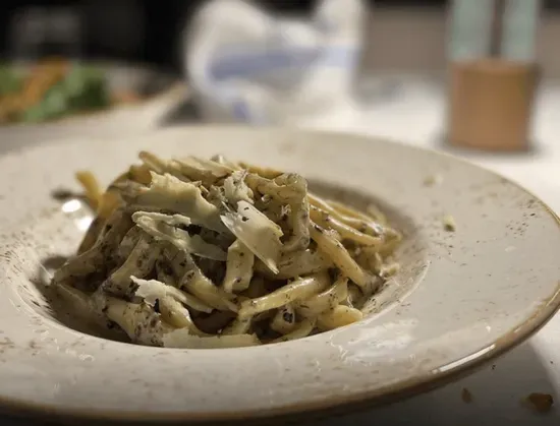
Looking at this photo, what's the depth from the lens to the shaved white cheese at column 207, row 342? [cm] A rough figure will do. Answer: It's 36 cm away.
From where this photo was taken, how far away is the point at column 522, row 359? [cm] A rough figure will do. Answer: 38 cm, roughly.
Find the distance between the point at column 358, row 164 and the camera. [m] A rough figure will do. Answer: Maybe 0.50 m.
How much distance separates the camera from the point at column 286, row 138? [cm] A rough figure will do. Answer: The depth is 52 cm.
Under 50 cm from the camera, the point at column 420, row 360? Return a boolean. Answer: true
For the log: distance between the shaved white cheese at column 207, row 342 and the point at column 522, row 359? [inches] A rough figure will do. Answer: Estimated: 4 in.
